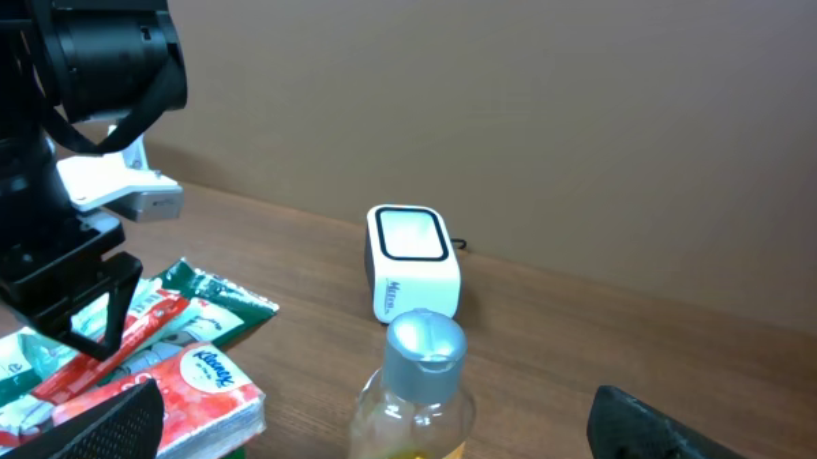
Q: Is the gripper going to be short of the white box-shaped barcode scanner located at (412, 267) even after moving 20 inches in the direction it points?
A: no
Q: Robot hand: nearer to the silver cap located at (427, 345) or to the red-and-white packet located at (212, 397)?
A: silver cap
Q: The white box-shaped barcode scanner located at (412, 267) sideways from the fingers: how far in inches? Use signs: + is left.
A: -1.4
